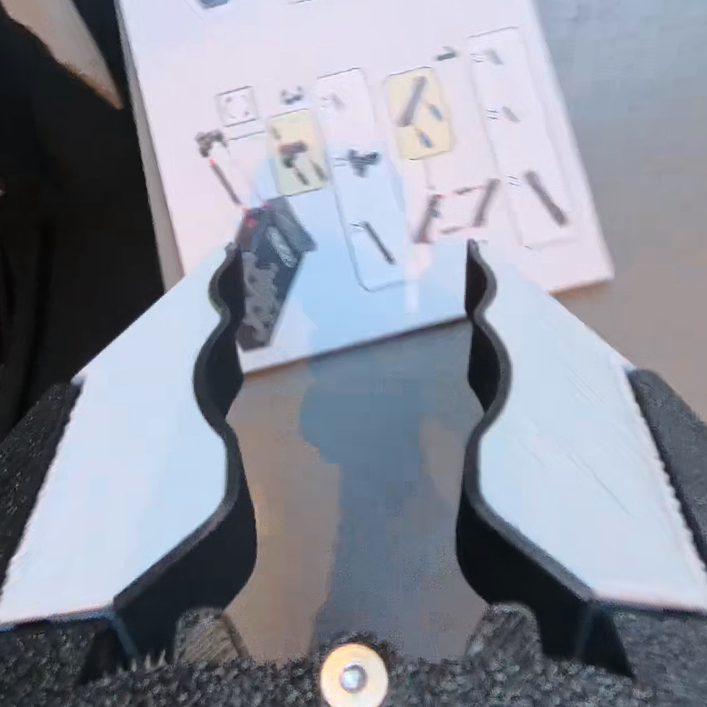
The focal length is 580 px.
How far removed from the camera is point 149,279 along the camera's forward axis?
29.4cm

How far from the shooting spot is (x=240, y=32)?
0.596 ft

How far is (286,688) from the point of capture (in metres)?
0.054

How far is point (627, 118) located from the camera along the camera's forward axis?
17.7 centimetres

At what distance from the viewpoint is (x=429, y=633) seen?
0.179 metres

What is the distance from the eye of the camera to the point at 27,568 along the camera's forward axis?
67 mm

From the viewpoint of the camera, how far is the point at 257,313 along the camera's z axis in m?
0.182

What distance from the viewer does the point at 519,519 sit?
0.237 ft

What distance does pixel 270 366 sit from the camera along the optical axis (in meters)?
0.182
